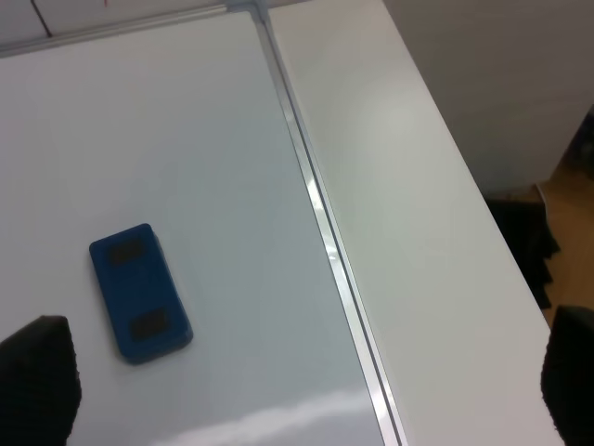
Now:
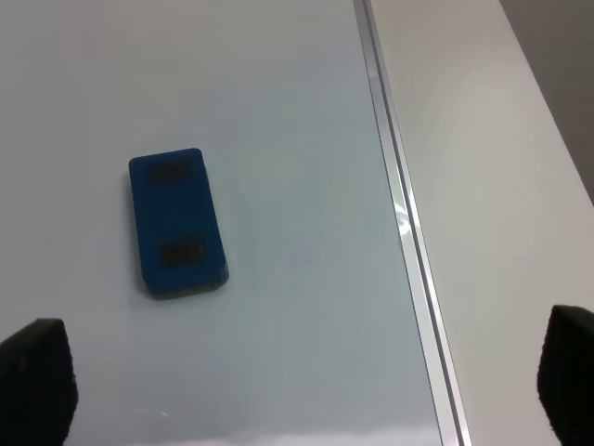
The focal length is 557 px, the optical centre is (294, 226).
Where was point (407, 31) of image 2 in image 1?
[316, 68]
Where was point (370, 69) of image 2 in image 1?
[287, 113]
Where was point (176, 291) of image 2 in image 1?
[151, 357]
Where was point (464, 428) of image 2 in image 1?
[399, 429]
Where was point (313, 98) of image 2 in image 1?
[241, 150]
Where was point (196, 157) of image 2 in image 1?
[147, 233]
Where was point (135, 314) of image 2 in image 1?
[120, 382]
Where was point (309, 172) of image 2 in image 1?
[248, 223]
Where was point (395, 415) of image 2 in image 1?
[345, 429]
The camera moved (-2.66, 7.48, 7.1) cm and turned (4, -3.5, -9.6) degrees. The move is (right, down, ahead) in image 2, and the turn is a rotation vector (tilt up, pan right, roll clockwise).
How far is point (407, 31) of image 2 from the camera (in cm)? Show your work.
Same point in image 1: (316, 68)
Lens distortion: small
Without the rotation = (316, 68) rotated by (-4, 3.5, 9.6) degrees = (372, 117)
Disparity in y = 117 - 31 = 86 px
Pixels from centre = 117 - 226 = -109 px
Depth = (focal length * move down - pixels from centre * move ahead) / disparity = (557 * 7.48 - (-109) * 7.1) / 86 = (4166.36 - (-773.9)) / 86 = 4940.26 / 86 = 57.4 cm
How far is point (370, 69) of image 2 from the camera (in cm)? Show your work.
Same point in image 1: (287, 113)
Lens distortion: small
Without the rotation = (287, 113) rotated by (-4, 3.5, 9.6) degrees = (336, 156)
Disparity in y = 156 - 69 = 87 px
Pixels from centre = 156 - 226 = -70 px
Depth = (focal length * move down - pixels from centre * move ahead) / disparity = (557 * 7.48 - (-70) * 7.1) / 87 = (4166.36 - (-497)) / 87 = 4663.36 / 87 = 53.6 cm
